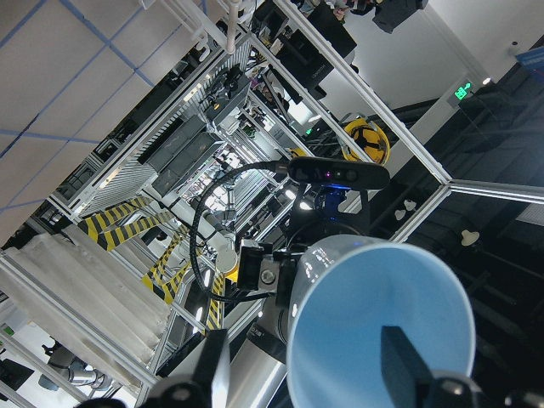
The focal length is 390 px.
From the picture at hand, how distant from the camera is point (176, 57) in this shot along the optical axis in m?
1.164

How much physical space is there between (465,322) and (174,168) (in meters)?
1.987

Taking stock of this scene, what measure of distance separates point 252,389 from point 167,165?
162.0 cm

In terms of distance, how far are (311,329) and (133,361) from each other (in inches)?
49.23

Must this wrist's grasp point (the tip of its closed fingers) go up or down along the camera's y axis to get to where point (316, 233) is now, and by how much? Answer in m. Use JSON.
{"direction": "up", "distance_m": 0.036}

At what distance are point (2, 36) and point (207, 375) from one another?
0.571 m

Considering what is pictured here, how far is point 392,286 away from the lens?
0.207m

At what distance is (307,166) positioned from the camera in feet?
1.104

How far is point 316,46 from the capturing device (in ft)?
3.972

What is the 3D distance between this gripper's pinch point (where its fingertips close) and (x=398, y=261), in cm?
6.3

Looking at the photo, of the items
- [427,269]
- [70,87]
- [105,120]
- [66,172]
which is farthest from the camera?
[66,172]

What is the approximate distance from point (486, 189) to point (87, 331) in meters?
1.274

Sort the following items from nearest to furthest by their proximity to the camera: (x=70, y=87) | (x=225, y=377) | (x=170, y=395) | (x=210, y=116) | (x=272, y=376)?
(x=170, y=395), (x=225, y=377), (x=272, y=376), (x=70, y=87), (x=210, y=116)

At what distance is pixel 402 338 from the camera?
0.141 metres

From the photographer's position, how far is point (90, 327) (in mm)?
1252

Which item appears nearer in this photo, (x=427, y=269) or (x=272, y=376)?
(x=427, y=269)

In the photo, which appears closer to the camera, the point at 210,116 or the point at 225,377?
the point at 225,377

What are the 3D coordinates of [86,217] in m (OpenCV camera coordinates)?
(-0.946, 0.058, 1.983)

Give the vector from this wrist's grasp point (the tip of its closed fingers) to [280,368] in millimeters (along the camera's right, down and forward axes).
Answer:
(-2, 201, 464)

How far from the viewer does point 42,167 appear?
987 millimetres

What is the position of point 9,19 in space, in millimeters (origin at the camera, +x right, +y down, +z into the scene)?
(-330, -233, 488)

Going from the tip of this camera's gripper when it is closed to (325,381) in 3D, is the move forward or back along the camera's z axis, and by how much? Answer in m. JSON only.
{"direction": "forward", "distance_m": 0.033}

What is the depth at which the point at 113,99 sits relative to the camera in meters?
1.016

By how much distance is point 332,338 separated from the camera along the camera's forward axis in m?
0.211

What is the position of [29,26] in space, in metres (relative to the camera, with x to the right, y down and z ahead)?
(-0.330, -0.241, 0.528)

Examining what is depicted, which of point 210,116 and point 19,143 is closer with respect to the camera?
point 19,143

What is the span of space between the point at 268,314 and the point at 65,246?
2.666 metres
